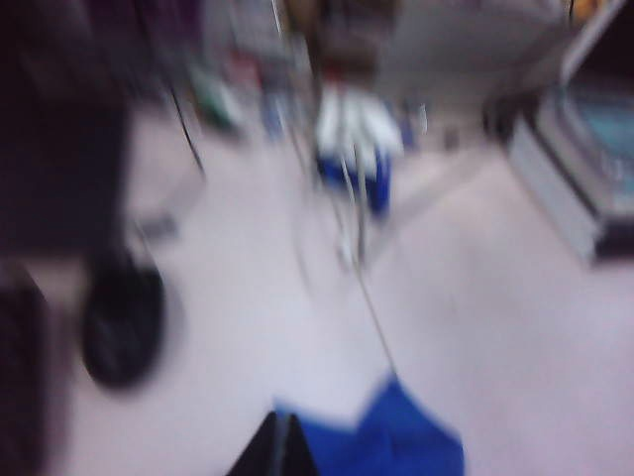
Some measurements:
> What's the planar correction from the current tool axis to the rag at (x=396, y=436)? [mm] Tell me briefly.
The move is 65 mm to the right and 238 mm down.
